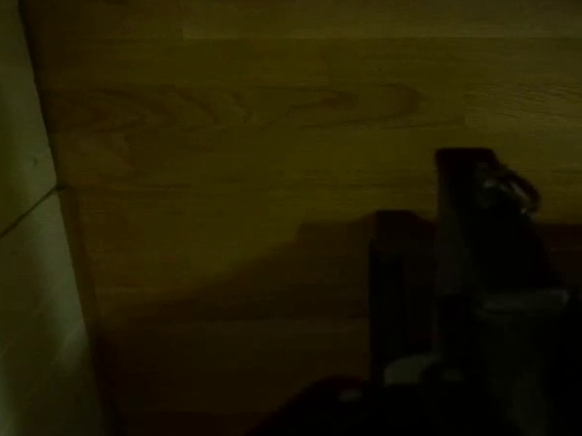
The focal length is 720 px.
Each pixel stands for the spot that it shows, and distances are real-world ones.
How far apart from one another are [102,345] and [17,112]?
0.38 meters

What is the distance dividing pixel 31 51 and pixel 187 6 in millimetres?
203

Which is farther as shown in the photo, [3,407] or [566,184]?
[566,184]

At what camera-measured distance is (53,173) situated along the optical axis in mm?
996

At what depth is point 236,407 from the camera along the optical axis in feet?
3.75

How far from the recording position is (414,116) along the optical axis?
0.92 m

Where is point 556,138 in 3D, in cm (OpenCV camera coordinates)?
(34.5, -10.5, 90.6)

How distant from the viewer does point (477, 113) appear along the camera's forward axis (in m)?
0.91

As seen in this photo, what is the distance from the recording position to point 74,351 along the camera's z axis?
3.429 feet

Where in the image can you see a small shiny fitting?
(512,189)

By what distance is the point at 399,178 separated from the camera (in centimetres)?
95.3

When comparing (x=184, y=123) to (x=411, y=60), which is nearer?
(x=411, y=60)

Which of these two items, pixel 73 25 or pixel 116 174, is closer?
pixel 73 25

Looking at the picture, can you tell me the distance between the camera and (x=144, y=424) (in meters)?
1.17

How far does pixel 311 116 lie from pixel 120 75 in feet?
0.80

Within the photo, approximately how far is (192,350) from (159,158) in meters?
0.30

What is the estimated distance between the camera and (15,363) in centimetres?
88.5

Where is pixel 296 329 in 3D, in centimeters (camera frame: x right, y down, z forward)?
(1.0, 16.7, 106.9)
